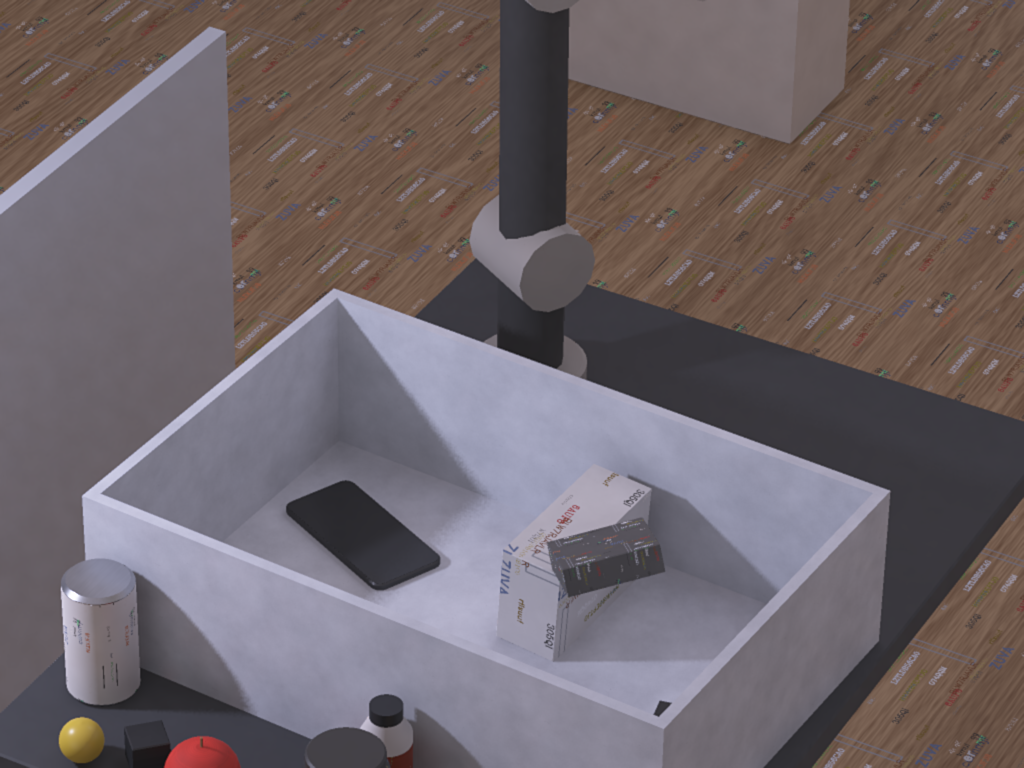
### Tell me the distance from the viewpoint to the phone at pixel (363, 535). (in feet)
About 13 ft.

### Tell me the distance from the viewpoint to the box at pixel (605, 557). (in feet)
About 12 ft.

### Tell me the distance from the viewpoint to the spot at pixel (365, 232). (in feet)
About 19 ft.

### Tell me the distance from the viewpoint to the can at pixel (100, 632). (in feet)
About 13 ft.

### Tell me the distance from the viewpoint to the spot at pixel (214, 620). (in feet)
About 13 ft.

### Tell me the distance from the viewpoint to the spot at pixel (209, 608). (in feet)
About 13 ft.

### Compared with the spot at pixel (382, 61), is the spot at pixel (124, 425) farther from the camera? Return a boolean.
False

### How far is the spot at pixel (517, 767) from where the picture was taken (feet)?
About 12 ft.

